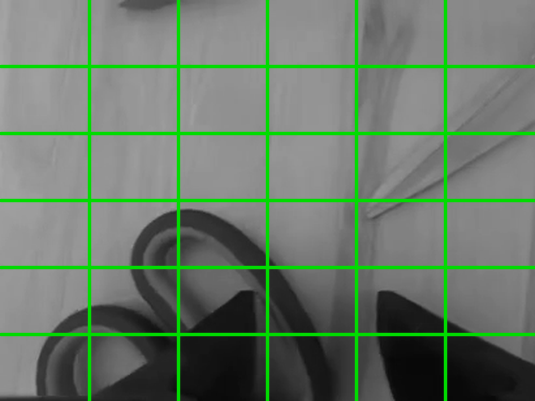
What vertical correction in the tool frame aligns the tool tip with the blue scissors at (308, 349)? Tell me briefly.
Should be 0.007 meters down.
